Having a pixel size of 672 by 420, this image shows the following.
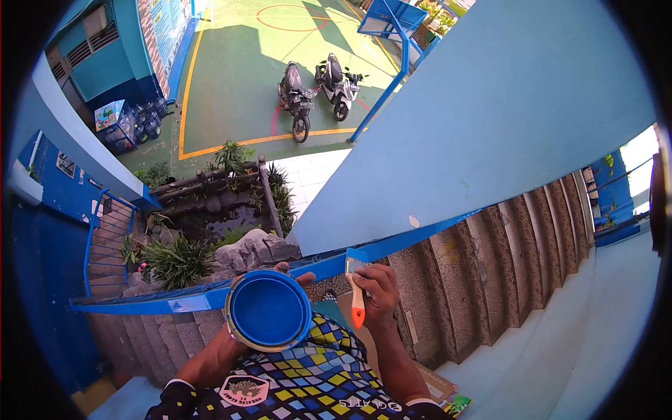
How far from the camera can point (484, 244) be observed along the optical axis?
1469mm

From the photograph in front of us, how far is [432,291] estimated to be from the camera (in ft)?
4.94

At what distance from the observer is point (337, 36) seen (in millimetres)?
7645

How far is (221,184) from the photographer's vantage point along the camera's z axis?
350.1cm

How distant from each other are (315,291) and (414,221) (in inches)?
49.28

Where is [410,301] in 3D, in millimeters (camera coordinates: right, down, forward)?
(535, 735, 1424)

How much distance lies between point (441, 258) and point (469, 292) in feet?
1.61

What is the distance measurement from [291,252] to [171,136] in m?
4.89

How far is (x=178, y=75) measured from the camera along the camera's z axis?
4296 mm

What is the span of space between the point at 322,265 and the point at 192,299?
0.30m

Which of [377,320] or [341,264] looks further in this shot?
[341,264]

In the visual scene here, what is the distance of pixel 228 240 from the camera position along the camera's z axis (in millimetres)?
2469

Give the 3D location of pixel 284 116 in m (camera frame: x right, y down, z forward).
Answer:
(-1.328, -2.158, 4.895)

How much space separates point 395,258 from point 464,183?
4.492 feet

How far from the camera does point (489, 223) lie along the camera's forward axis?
1516mm

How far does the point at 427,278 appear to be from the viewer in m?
1.53

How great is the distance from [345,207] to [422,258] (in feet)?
4.04

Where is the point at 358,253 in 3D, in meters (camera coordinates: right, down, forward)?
(0.042, 0.106, 0.447)

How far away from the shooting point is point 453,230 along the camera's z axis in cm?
153.9
